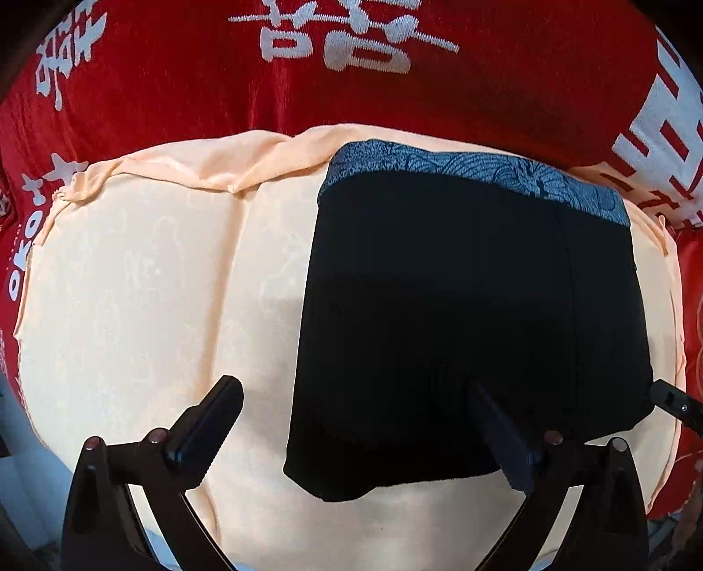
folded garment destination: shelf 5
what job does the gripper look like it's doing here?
it looks like it's folding or handling a piece of dark clothing.
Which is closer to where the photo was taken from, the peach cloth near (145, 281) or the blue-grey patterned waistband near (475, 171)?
the blue-grey patterned waistband
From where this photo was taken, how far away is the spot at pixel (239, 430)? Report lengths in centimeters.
19.2 cm
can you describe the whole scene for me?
a folded black garment with a patterned blue-grey band along its top edge sits on a pale peach cloth. the cloth is spread over red fabric printed with large white characters. dark gripper parts reach in from the bottom, and another bit of dark hardware shows at the right edge.
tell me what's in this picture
a folded black garment with a blue-grey patterned band lies on a pale peach cloth, with dark gripper jaws near the bottom.
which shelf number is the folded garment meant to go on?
shelf 5
